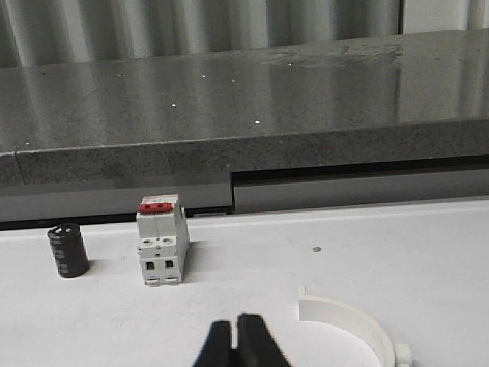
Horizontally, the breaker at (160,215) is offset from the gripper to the left.
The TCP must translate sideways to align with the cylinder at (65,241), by 164 millimetres to the left.
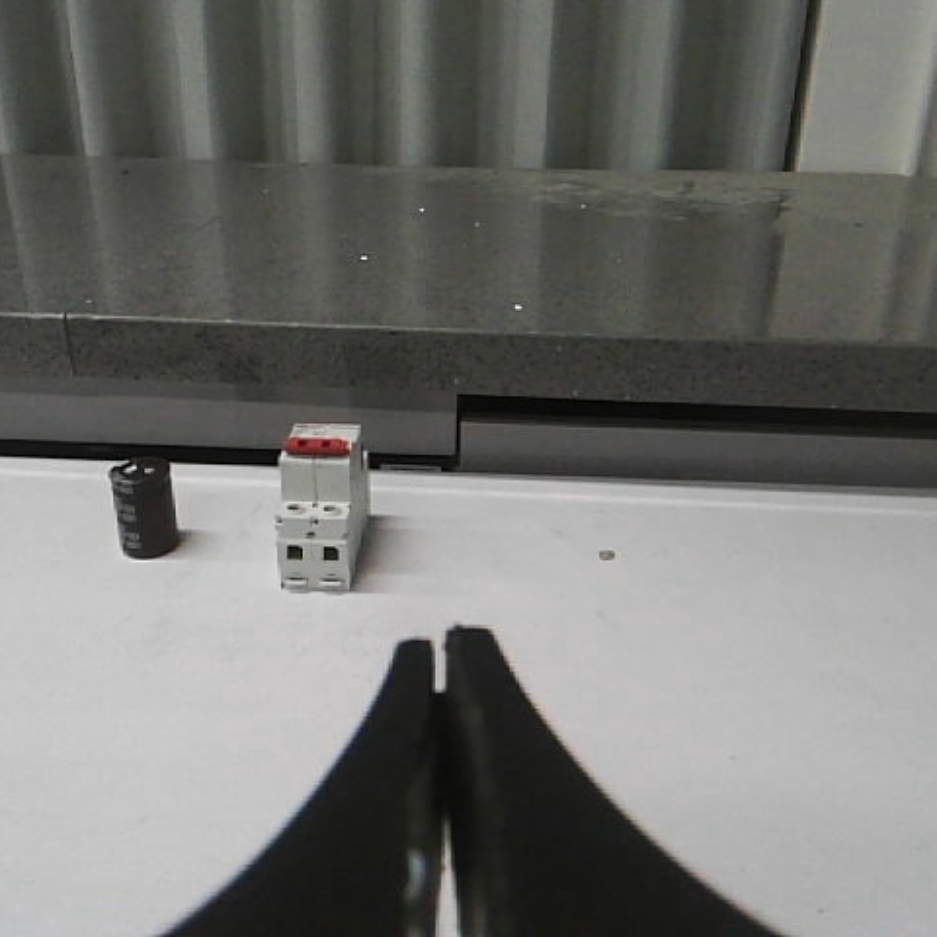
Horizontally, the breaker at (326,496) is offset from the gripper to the left.
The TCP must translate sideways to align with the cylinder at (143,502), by 154 millimetres to the left.
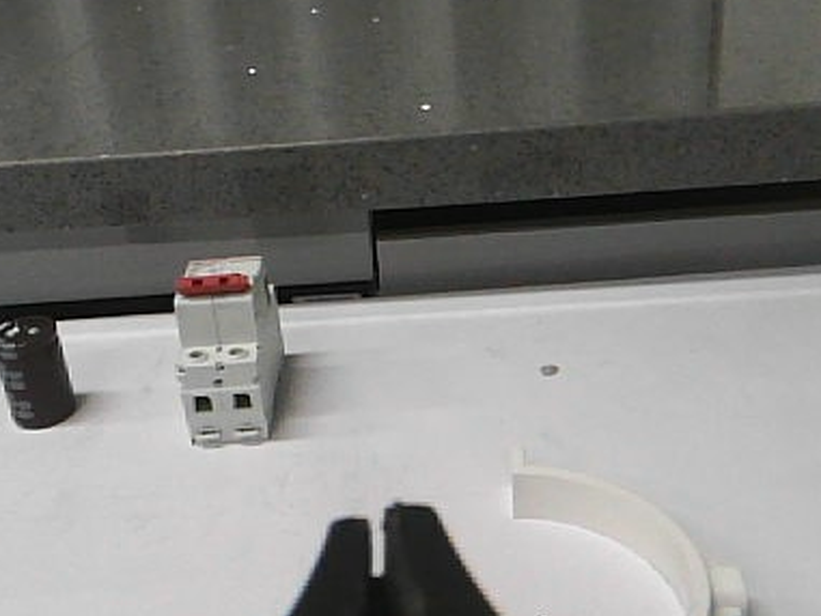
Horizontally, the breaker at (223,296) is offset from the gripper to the left.
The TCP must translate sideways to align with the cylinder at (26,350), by 164 millimetres to the left.
